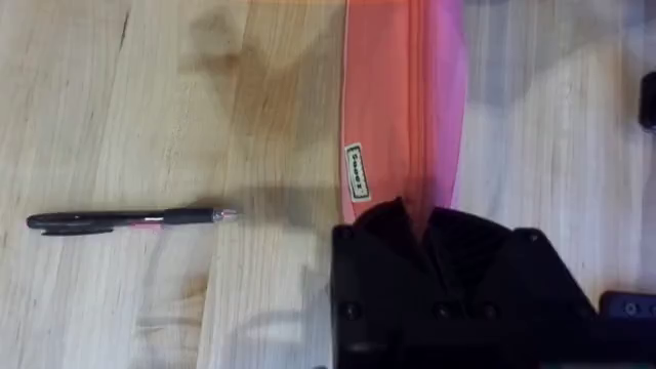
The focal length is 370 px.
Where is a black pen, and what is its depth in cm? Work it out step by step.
Location: (92, 221)
Opposite edges: (27, 225), (235, 218)
Size in the image = √((235 - 27)² + (225 - 218)²) = 208 px
Actual size ≈ 14.2 cm
Depth = focal length · actual size / size in the image = 370 · 14.2 / 208 = 25.3 cm
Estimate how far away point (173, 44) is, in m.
0.288
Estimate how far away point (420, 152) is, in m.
0.183
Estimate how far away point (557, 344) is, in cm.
10.2
